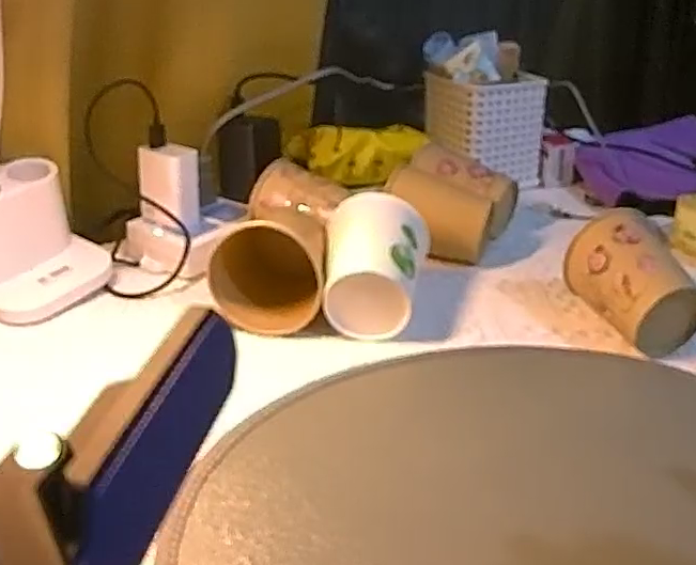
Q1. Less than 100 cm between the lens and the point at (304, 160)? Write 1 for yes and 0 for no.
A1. 1

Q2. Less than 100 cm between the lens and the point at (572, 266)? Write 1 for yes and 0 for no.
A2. 1

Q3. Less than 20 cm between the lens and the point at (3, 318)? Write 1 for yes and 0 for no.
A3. 0

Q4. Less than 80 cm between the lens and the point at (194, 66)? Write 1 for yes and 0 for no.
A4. 1

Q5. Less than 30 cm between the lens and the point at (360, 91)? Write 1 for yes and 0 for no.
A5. 0

